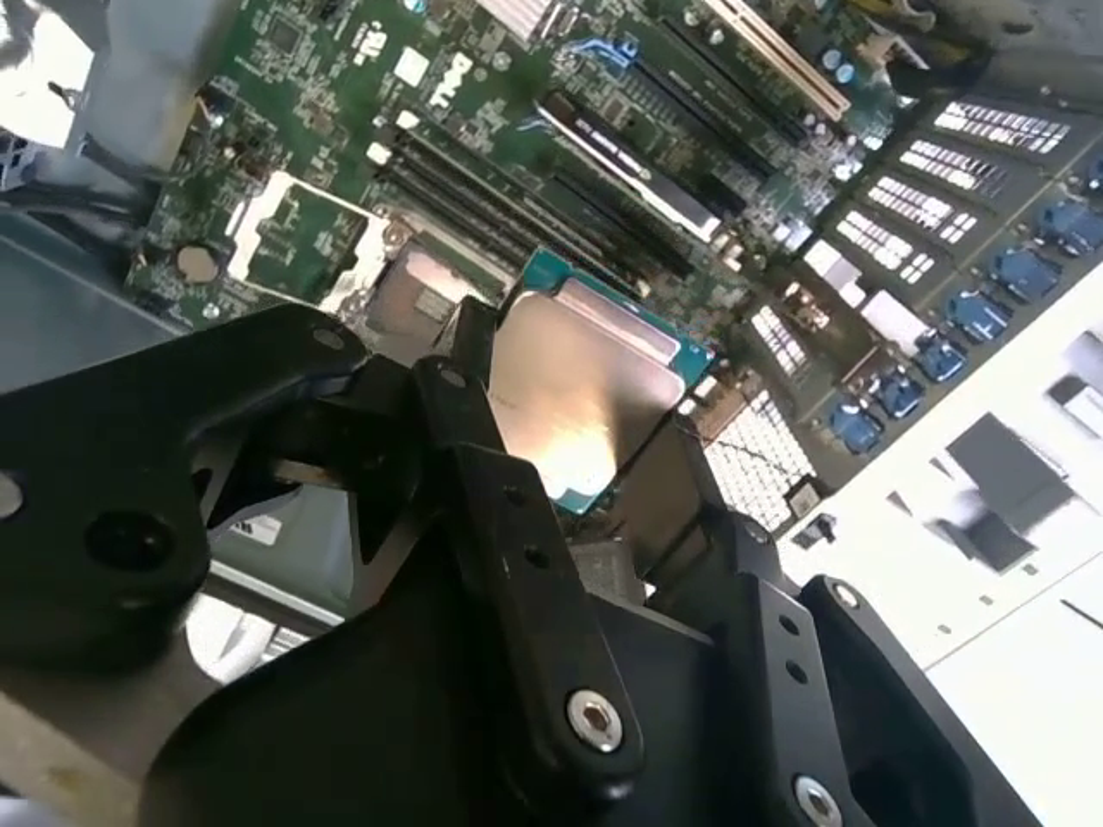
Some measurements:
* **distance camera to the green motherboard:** 13 inches
